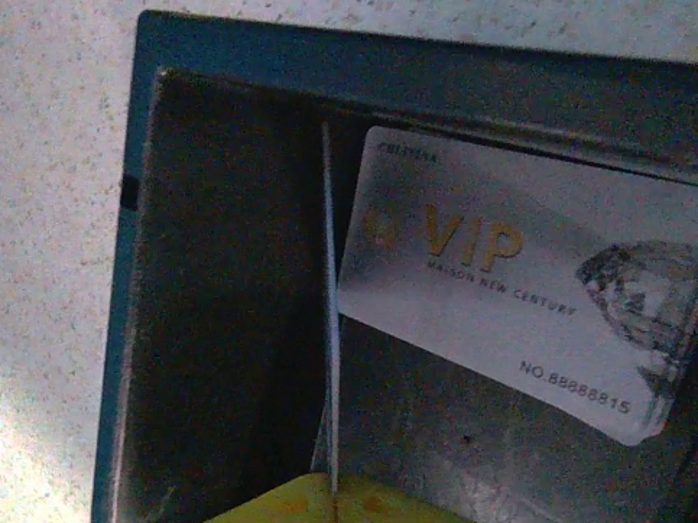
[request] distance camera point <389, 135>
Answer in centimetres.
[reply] Point <389, 135> sits about 15.2 centimetres away.
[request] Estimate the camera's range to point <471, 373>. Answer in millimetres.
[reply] Roughly 150 millimetres from the viewpoint.
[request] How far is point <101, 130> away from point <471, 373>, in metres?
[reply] Best guess: 0.210 metres.
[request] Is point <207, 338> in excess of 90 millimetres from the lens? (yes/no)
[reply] yes
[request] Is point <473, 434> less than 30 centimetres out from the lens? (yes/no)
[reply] yes
